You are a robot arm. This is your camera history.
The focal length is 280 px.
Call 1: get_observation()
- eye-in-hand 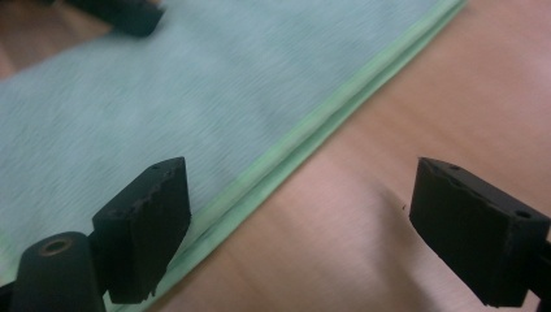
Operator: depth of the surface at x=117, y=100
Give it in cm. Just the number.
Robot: 13.5
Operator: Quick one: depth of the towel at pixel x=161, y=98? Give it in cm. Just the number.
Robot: 13.4
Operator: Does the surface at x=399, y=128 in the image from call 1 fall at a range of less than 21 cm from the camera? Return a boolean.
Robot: true
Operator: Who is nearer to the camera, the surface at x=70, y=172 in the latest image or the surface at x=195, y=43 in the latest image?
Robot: surface at x=70, y=172 in the latest image
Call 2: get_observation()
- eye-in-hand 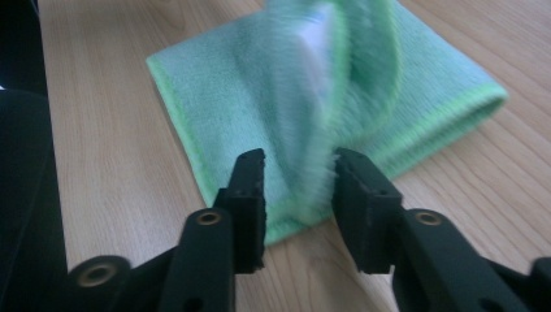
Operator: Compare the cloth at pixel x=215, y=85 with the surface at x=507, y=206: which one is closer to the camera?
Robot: surface at x=507, y=206
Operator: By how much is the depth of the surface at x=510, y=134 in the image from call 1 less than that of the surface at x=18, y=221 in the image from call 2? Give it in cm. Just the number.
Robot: 2.8
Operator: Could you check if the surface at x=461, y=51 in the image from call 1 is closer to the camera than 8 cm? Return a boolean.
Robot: false
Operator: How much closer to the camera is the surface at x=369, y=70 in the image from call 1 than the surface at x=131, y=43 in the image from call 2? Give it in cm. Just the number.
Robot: 6.8
